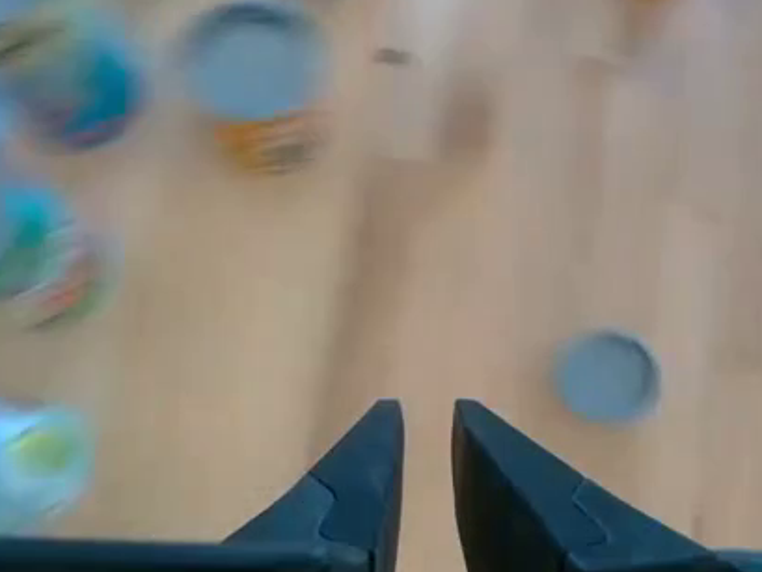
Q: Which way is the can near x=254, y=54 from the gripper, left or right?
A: Left.
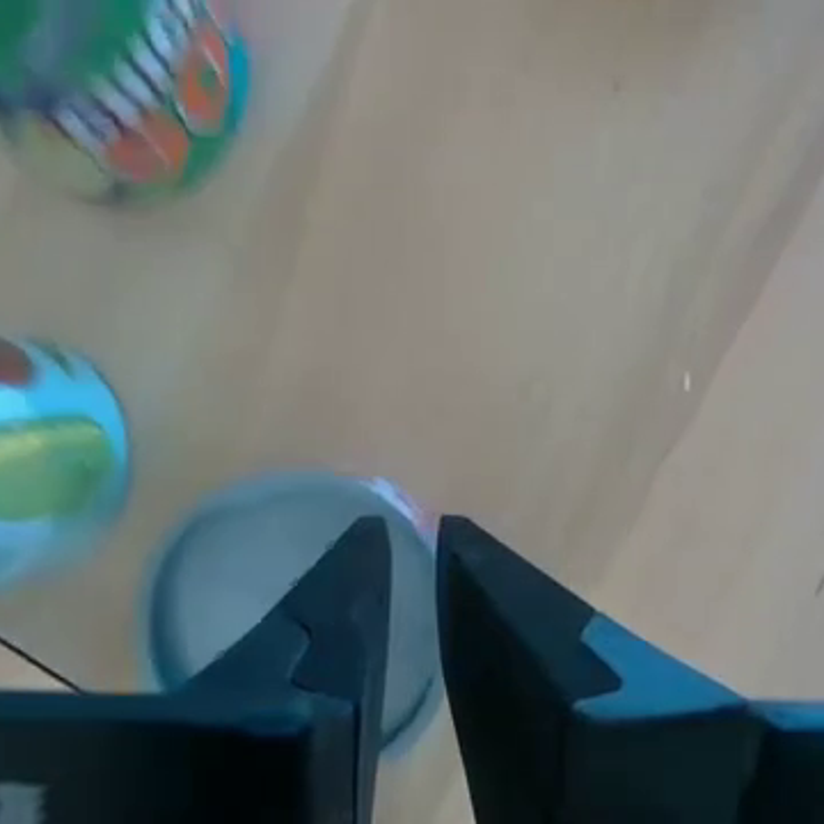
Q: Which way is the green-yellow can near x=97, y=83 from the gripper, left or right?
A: Left.
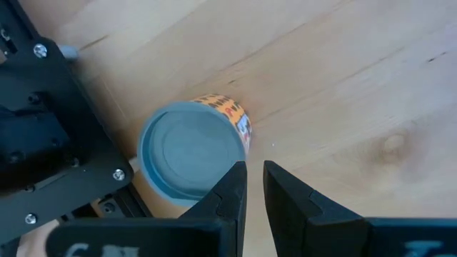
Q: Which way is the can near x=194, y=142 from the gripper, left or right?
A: Left.
